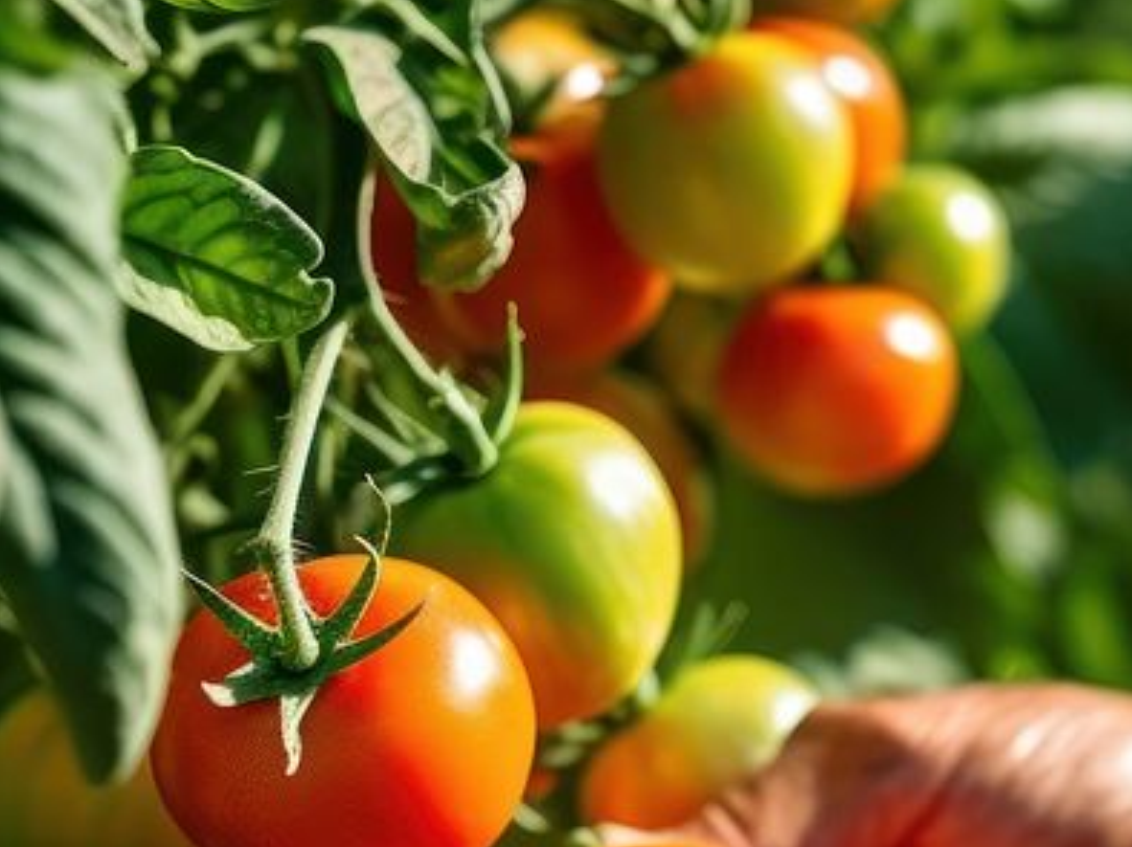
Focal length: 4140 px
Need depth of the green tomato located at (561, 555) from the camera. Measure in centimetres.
81.1 cm.

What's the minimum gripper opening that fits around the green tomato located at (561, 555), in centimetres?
6.0 cm.

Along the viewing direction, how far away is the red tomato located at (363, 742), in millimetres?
749 mm.

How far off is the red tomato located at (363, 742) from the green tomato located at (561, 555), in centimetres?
7.9 cm.

